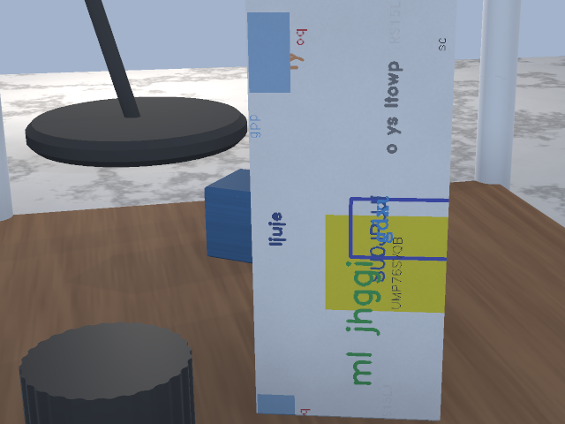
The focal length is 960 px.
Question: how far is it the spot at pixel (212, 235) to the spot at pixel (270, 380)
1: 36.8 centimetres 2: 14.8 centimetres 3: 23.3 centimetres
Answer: 2: 14.8 centimetres

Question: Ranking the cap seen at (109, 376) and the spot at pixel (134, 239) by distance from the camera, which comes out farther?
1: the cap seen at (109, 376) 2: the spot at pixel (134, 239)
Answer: 2: the spot at pixel (134, 239)

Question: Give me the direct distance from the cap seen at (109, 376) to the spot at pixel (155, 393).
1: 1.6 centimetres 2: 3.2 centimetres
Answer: 1: 1.6 centimetres

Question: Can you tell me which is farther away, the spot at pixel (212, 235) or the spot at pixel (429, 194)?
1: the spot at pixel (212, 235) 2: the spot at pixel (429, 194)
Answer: 1: the spot at pixel (212, 235)

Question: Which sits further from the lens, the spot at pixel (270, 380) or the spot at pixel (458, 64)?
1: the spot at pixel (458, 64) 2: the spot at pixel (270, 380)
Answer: 1: the spot at pixel (458, 64)

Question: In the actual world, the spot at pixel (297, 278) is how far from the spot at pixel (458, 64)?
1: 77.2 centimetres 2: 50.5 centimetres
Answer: 1: 77.2 centimetres

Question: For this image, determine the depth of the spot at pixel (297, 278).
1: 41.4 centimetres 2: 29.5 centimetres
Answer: 2: 29.5 centimetres

